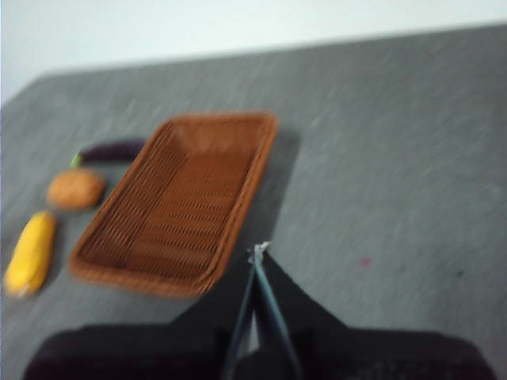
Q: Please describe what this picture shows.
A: A gripper points over a grey tabletop that holds an empty brown basket, with a yellow item, a round tan-orange item and a dark purple item with a green end along its left side.
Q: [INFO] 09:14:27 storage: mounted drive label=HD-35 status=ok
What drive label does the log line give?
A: HD-35
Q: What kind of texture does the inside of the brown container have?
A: It has a woven texture with rows of ridges.
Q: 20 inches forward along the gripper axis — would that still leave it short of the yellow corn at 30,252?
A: no
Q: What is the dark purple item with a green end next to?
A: It is next to the far left side of the brown basket.
